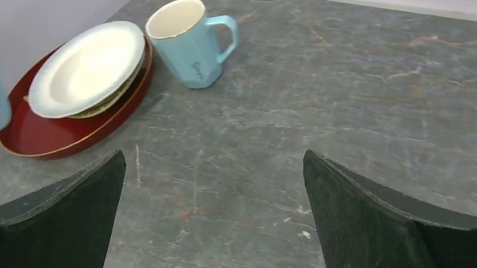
The left/right displacement of the light blue mug relative to the tool tip is 2.9 cm left.
Lining my fingers up with the red tray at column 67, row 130 takes a sideways move of 23.9 cm left.
The z-distance from the camera to the red tray is 50.4 cm.
Along the gripper's pointing direction, the light blue mug lies ahead of the fingertips by 24.5 cm.
